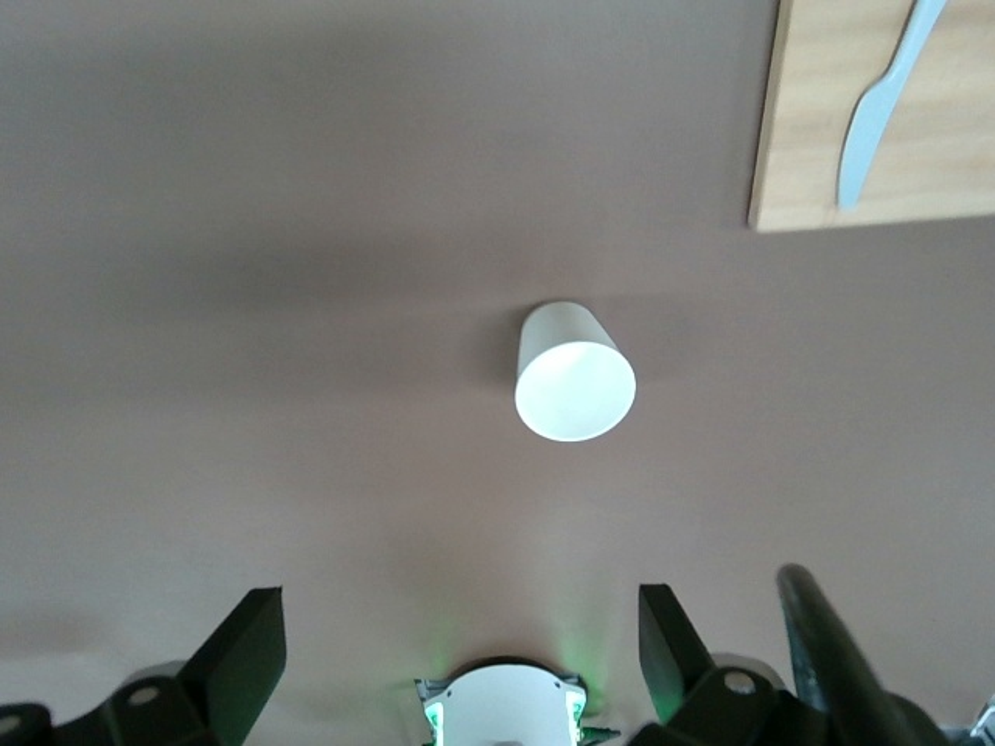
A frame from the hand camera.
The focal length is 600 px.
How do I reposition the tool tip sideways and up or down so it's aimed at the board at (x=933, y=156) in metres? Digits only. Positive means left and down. [-0.290, -0.174]
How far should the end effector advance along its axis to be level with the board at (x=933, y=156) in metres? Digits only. 0.236
